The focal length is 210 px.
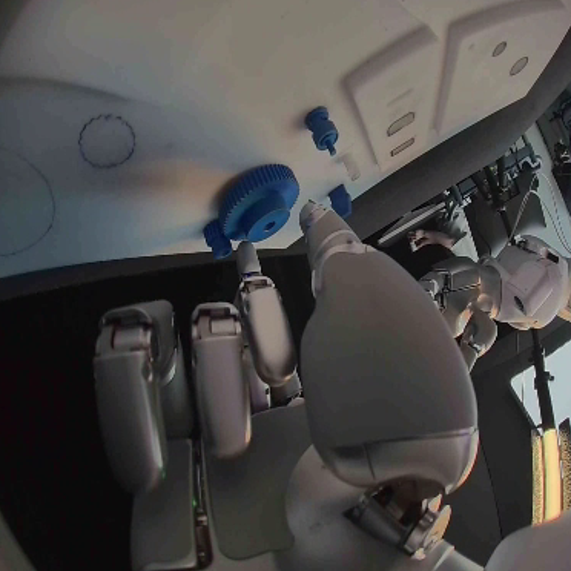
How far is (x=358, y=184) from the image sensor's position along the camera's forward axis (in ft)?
0.704

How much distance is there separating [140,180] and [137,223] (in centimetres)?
3.3

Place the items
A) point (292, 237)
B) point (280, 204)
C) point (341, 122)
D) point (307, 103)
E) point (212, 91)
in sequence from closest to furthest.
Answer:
point (212, 91), point (307, 103), point (341, 122), point (280, 204), point (292, 237)

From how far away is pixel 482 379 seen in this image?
61.82 inches

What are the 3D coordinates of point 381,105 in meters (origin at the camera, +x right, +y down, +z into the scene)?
(0.054, -0.085, 0.095)

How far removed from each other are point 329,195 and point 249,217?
0.103m

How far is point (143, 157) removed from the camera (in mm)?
74

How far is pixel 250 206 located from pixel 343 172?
0.094 m

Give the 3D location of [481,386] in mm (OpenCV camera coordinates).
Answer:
(2118, 904, 1527)

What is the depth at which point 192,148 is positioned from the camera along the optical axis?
0.281 ft

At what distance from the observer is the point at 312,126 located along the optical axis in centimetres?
10.0

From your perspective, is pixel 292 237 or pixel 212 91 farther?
pixel 292 237

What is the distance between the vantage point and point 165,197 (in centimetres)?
10.4

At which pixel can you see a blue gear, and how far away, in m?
(260, 200), 0.135 m

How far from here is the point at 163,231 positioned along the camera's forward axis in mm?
129

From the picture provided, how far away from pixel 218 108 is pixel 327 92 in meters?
0.055

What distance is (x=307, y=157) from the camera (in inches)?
5.31
